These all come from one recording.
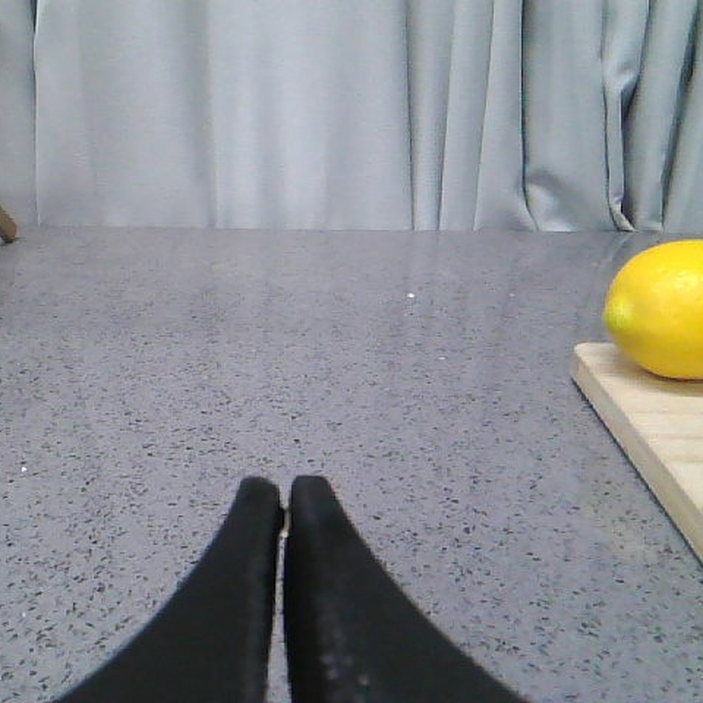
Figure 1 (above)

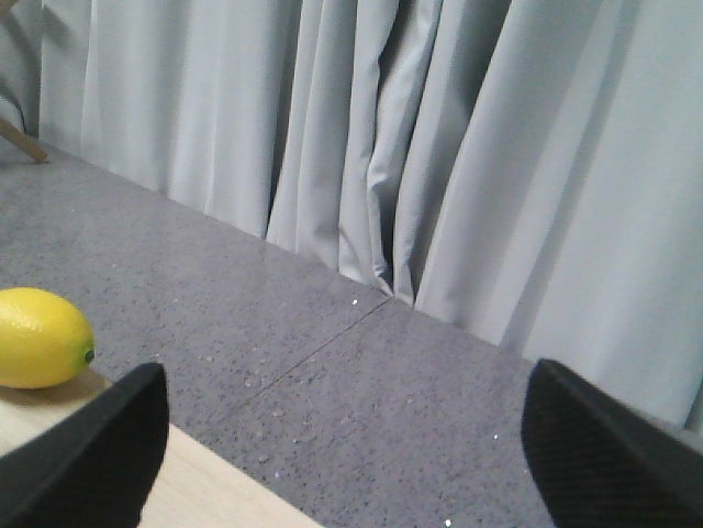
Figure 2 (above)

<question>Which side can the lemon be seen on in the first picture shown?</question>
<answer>Right.</answer>
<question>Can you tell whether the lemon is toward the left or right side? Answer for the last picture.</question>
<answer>Left.</answer>
